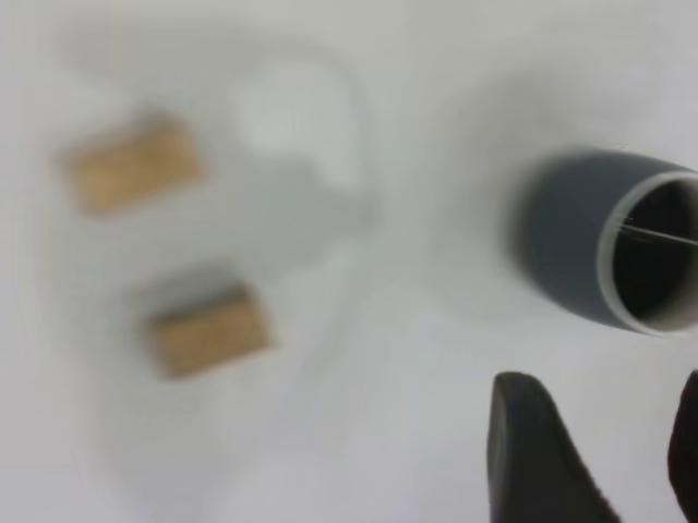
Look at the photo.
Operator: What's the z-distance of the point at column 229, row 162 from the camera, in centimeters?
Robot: roughly 36.2 cm
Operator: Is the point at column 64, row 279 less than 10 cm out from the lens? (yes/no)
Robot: no
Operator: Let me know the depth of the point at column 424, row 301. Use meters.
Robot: roughly 0.404 m
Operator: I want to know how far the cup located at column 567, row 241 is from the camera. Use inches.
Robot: roughly 14.5 in
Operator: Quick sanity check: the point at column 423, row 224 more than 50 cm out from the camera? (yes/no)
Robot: no
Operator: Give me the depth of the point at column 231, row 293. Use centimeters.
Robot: roughly 37.4 cm
